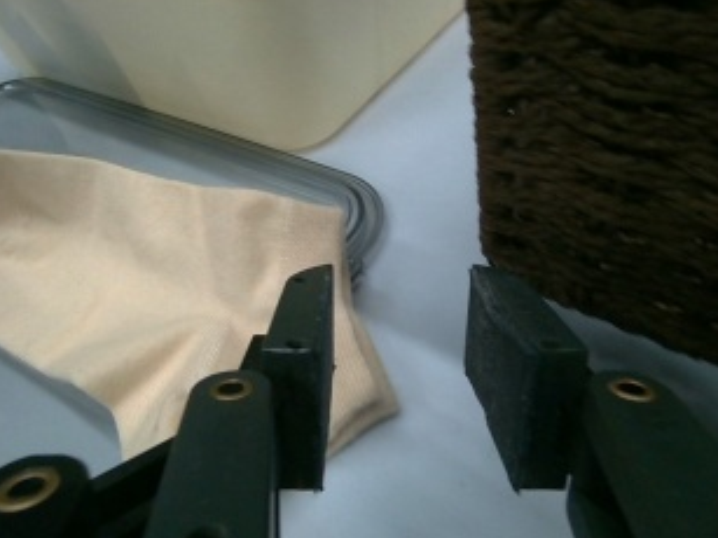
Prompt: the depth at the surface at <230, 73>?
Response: The estimated depth of the surface at <230, 73> from the camera is 204mm.

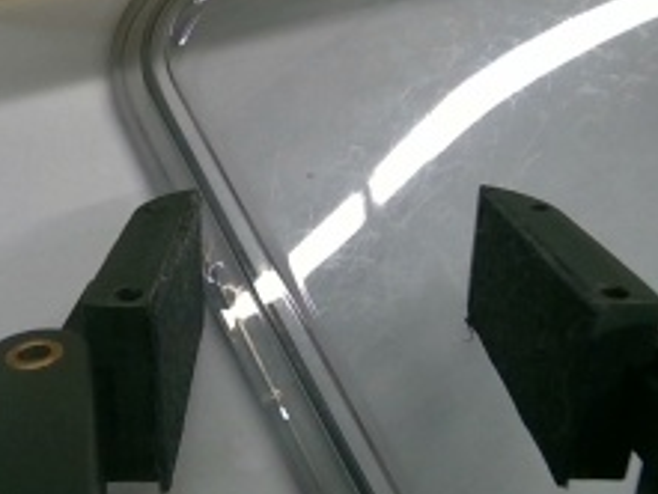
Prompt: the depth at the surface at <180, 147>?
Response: The estimated depth of the surface at <180, 147> from the camera is 119mm.

